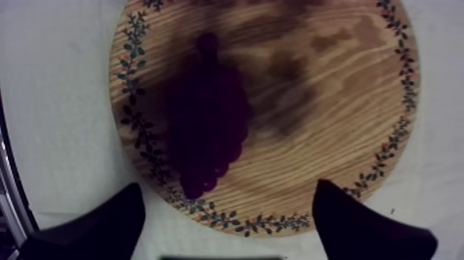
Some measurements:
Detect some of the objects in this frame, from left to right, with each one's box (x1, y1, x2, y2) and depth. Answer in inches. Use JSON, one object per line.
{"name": "round wooden board", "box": [110, 0, 420, 237], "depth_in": 9.1}
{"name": "purple grape bunch", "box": [167, 33, 251, 199], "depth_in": 8.1}

